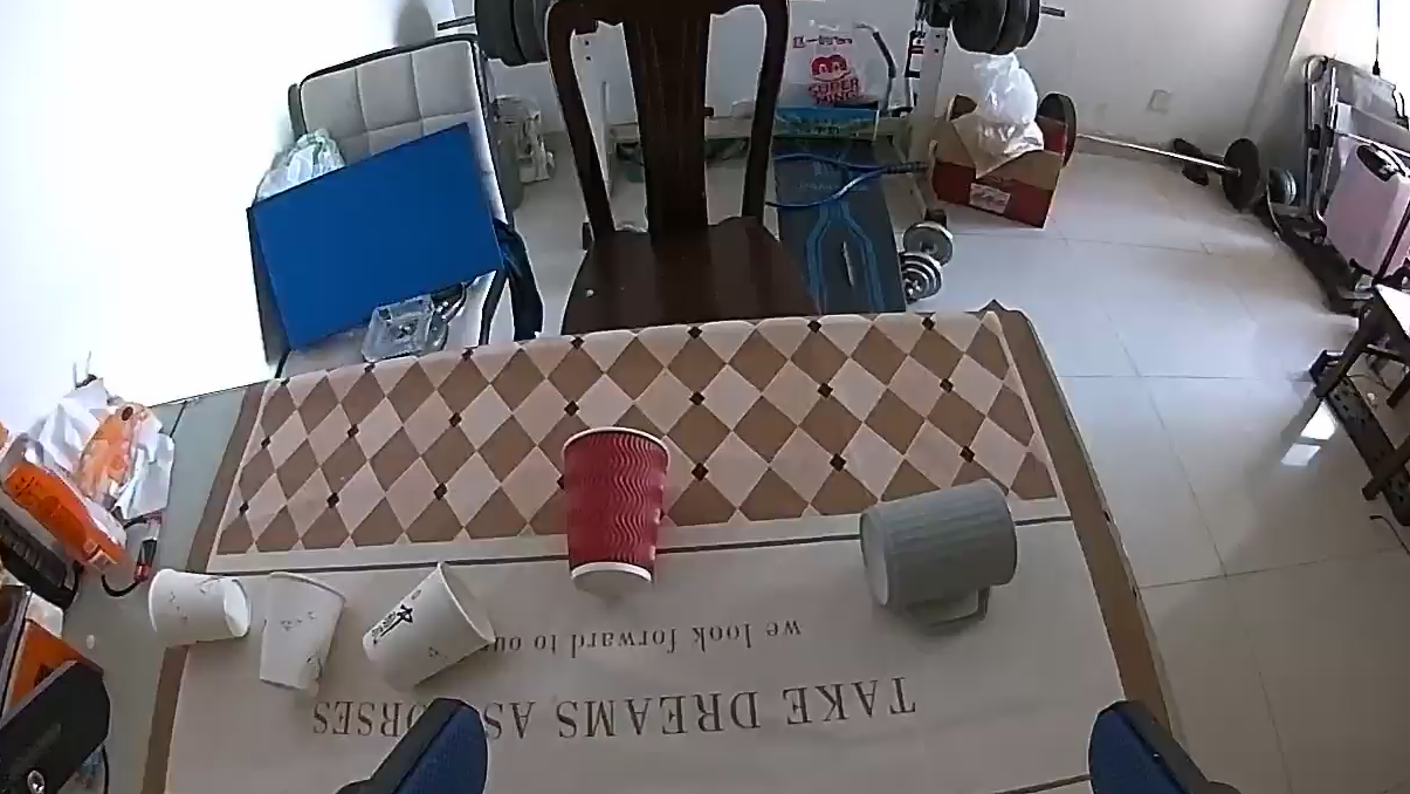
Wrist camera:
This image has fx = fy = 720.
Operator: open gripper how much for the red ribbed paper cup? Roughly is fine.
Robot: 73 millimeters
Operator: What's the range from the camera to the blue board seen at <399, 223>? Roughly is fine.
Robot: 1107 millimeters
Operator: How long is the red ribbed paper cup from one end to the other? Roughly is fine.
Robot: 128 millimeters
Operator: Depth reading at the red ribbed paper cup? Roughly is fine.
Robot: 541 millimeters
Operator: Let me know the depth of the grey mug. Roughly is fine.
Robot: 517 millimeters
